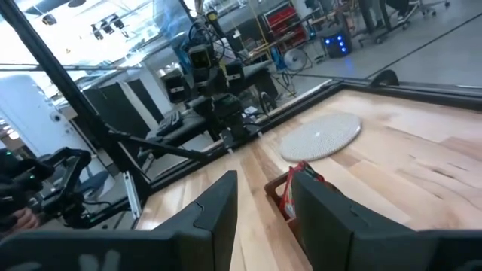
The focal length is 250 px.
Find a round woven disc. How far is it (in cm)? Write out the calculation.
Location: (320, 138)
Endpoints: (281, 154), (360, 121)
Apparent size = √((360 − 281)² + (154 − 121)²) = 86 px
Actual size ≈ 19.1 cm
Depth = focal length × actual size / apparent size = 250 × 19.1 / 86 = 55.5 cm
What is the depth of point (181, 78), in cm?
58.1
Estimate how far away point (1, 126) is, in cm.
328.1
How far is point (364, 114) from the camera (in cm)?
57.3
